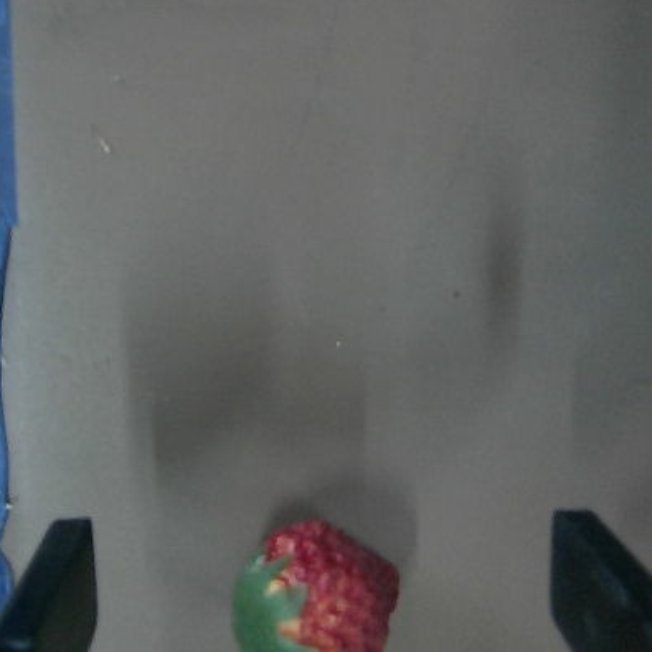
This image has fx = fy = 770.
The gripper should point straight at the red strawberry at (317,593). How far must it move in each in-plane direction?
left by 0.000 m and down by 0.009 m
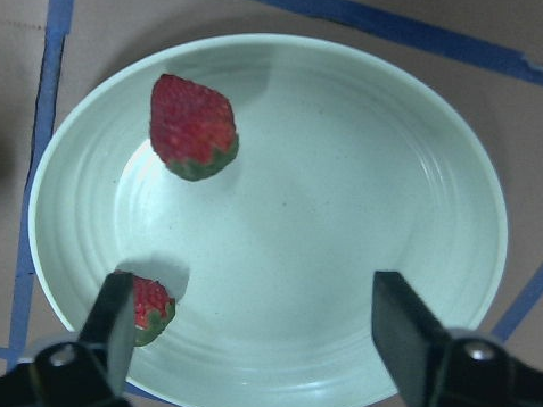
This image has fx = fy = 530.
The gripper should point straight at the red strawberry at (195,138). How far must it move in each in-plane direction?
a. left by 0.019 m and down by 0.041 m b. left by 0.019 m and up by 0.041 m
b
